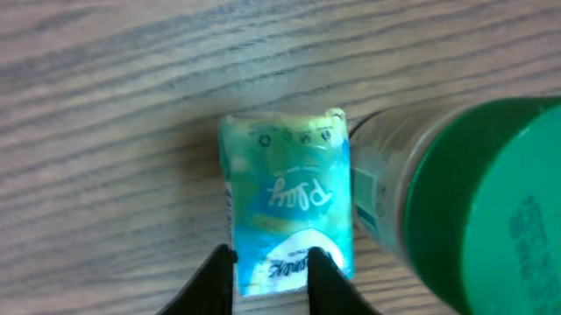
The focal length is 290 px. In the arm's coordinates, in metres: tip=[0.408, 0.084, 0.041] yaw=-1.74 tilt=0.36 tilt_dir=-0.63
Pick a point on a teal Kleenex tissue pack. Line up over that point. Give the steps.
Teal Kleenex tissue pack: pixel (283, 150)
Going straight down, the gripper lands at: (272, 245)
Offset right in the picture: about 0.004 m
Offset up in the picture: about 0.036 m
Picture right, in the arm's axes = (cos(yaw), sin(yaw)) = (cos(-1.74), sin(-1.74)) = (-0.168, -0.986)
Picture up, in the arm's axes = (-sin(yaw), cos(yaw)) = (0.986, -0.168)
Move = offset right * picture right + offset up * picture up = 0.004 * (-0.168, -0.986) + 0.036 * (0.986, -0.168) = (0.035, -0.010) m
Target = tip + move = (0.408, 0.084) + (0.035, -0.010) = (0.443, 0.074) m
Distance to move = sqrt(0.035^2 + (-0.010)^2) = 0.036 m
Lined up before moving (within 0.02 m)? 0.036 >= 0.02, so no
